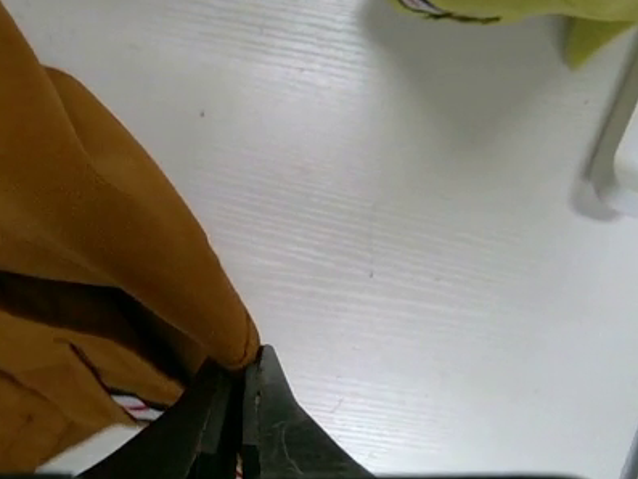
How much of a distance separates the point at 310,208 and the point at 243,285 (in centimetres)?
5.6

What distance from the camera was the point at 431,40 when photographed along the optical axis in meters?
0.342

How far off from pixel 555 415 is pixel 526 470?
0.125 ft

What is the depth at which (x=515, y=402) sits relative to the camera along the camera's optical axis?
0.378m

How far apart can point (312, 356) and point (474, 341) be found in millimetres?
94

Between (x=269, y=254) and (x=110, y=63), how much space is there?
129mm

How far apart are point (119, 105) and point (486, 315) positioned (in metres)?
0.232

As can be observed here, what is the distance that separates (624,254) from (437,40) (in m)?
0.161

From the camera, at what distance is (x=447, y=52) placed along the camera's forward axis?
0.344m

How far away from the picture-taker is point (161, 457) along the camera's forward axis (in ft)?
0.263

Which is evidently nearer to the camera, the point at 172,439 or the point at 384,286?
the point at 172,439

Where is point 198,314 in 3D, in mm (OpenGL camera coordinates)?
(-27, -17, -139)

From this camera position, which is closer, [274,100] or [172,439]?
[172,439]

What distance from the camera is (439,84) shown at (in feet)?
1.135

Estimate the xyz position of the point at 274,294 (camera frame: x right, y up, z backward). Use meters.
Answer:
(-0.025, -0.031, -0.350)

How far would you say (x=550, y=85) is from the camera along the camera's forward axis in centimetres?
35.4

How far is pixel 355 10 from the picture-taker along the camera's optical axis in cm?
33.5

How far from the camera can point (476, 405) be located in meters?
0.375

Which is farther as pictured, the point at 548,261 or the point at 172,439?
the point at 548,261

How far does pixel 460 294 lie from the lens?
364mm

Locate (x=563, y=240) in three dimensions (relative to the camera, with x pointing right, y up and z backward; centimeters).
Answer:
(13.6, -0.1, -36.7)
